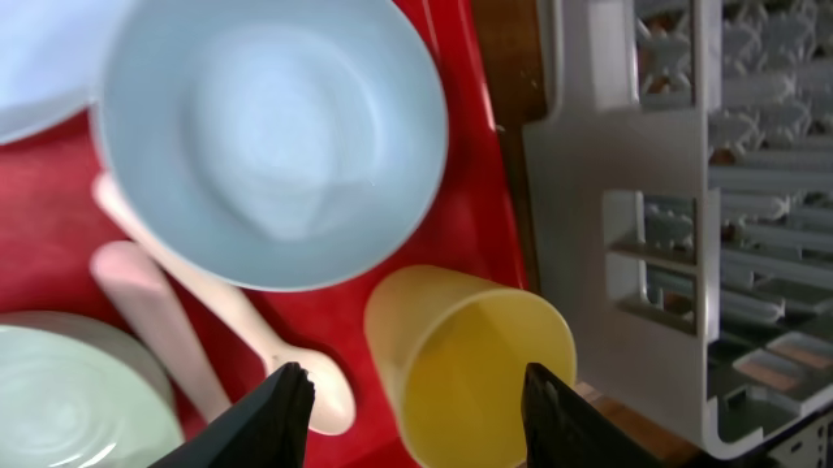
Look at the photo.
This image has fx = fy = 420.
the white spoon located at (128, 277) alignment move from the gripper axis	12cm left / 2cm down
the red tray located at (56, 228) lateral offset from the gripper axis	15cm left
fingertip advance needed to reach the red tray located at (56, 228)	8cm
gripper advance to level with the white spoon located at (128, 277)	8cm
